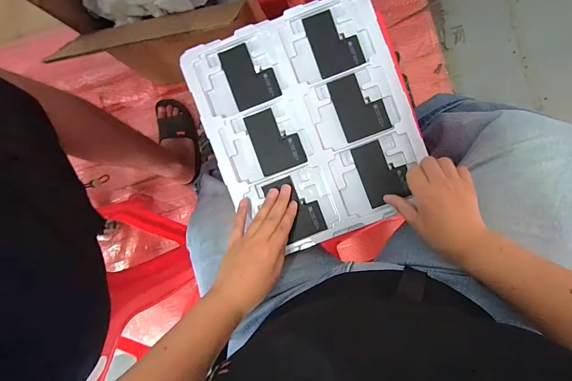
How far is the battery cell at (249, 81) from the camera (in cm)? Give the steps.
Opposite edges: (237, 45), (261, 104)
Actual size ≈ 9.0 cm
Apparent size = √((261 - 237)² + (104 - 45)²) = 64 px
Focal length ≈ 320 px
Depth = focal length × actual size / apparent size = 320 × 9.0 / 64 = 45.0 cm
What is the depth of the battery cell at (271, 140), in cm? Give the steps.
Opposite edges: (264, 110), (286, 169)
Actual size ≈ 9.1 cm
Apparent size = √((286 - 264)² + (169 - 110)²) = 63 px
Depth = focal length × actual size / apparent size = 320 × 9.1 / 63 = 46.2 cm
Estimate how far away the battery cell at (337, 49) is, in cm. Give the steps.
Opposite edges: (322, 11), (344, 71)
Actual size ≈ 9.0 cm
Apparent size = √((344 - 322)² + (71 - 11)²) = 64 px
Depth = focal length × actual size / apparent size = 320 × 9.0 / 64 = 45.0 cm
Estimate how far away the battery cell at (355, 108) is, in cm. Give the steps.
Opposite edges: (347, 75), (370, 135)
Actual size ≈ 9.1 cm
Apparent size = √((370 - 347)² + (135 - 75)²) = 64 px
Depth = focal length × actual size / apparent size = 320 × 9.1 / 64 = 45.5 cm
